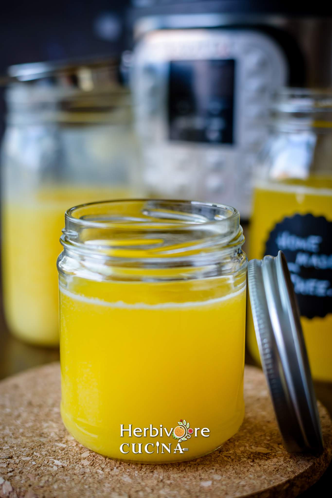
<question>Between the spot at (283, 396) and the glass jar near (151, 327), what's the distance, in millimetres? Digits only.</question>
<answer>55</answer>
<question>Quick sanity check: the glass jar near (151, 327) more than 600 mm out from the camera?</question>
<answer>No</answer>
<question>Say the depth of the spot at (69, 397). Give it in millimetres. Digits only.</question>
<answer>368</answer>
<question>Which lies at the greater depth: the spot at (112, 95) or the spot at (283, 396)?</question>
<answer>spot at (112, 95)</answer>
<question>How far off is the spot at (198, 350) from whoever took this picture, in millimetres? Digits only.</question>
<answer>347</answer>
